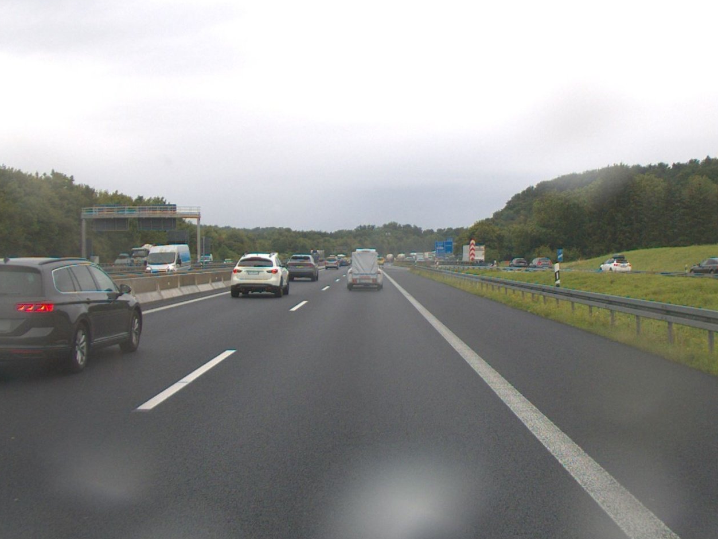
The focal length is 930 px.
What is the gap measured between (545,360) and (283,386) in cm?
481

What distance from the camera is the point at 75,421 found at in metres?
8.69

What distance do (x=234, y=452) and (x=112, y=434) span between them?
4.46ft

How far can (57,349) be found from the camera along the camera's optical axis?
11277 mm

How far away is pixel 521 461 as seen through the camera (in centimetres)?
707

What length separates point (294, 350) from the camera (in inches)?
611

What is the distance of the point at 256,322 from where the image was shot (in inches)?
862

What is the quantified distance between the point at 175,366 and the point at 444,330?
8.07 metres

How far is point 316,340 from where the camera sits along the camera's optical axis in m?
17.4

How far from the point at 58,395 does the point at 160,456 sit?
3.64 metres

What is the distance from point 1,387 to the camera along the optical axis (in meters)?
10.8

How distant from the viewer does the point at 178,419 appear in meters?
8.85

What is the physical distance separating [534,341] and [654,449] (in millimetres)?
10073

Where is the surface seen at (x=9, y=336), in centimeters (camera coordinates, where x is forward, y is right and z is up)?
(1070, -396, -72)

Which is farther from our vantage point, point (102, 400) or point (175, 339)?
point (175, 339)

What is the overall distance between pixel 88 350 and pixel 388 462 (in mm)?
6682

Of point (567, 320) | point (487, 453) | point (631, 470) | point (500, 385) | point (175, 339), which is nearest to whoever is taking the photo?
point (631, 470)

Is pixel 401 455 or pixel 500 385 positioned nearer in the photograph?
pixel 401 455

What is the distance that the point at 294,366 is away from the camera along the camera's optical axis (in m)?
13.2

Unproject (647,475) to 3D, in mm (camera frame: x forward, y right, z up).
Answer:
(6585, 2068, -1408)

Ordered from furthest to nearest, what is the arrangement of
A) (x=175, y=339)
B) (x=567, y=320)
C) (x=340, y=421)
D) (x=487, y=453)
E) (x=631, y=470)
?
(x=567, y=320) > (x=175, y=339) > (x=340, y=421) > (x=487, y=453) > (x=631, y=470)

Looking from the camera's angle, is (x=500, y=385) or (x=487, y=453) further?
(x=500, y=385)

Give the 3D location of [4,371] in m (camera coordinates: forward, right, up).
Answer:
(10.62, -3.98, -1.10)
